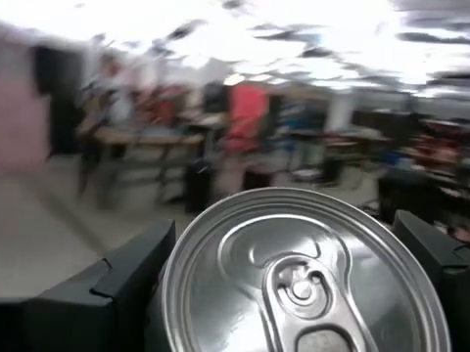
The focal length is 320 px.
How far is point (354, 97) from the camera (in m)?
4.630
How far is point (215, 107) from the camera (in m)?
4.599
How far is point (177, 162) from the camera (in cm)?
413.9
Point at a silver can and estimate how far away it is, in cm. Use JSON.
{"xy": [293, 278], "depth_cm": 8.5}
